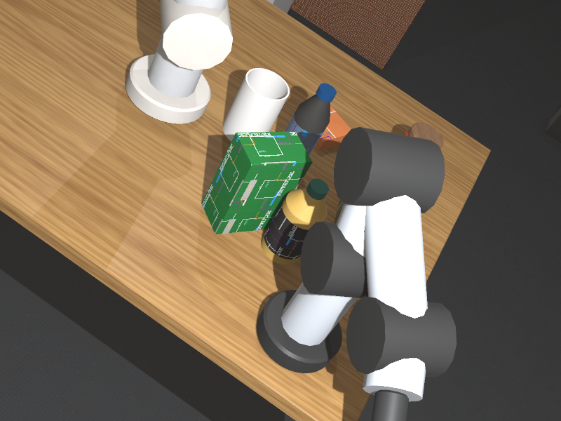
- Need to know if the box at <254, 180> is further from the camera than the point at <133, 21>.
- No
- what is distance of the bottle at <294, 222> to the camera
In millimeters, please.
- Around 1163 mm.
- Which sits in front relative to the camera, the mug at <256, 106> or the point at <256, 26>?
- The mug at <256, 106>, it seems.
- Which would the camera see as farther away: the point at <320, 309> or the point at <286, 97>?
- The point at <286, 97>, I'd say.
